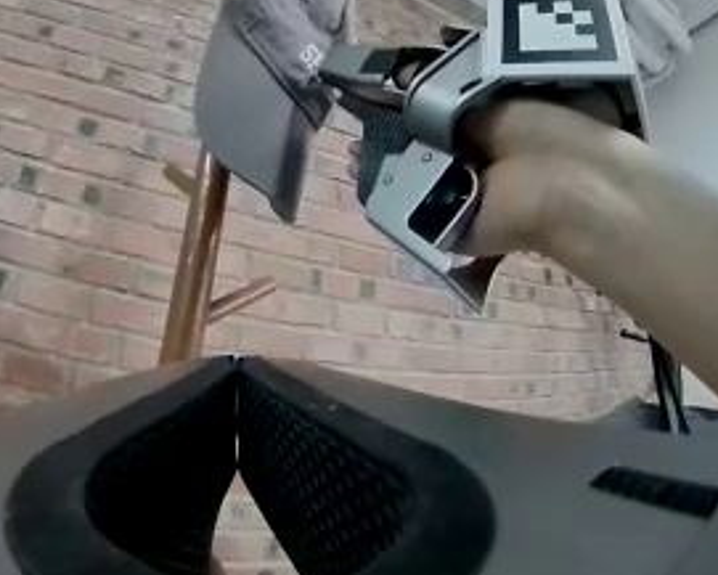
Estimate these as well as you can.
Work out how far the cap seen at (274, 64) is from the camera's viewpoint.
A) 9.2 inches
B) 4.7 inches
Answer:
A
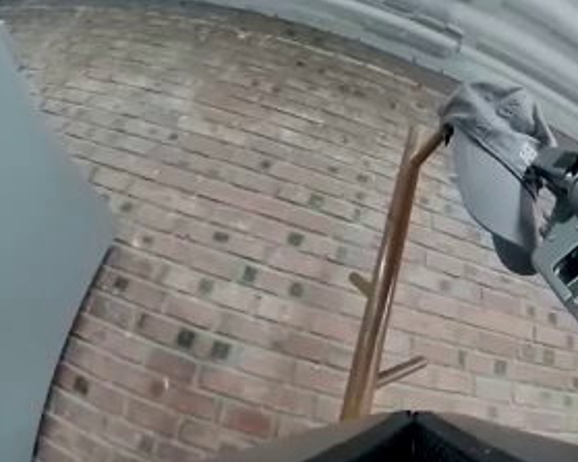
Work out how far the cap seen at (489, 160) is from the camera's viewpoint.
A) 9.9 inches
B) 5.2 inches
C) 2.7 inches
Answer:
A
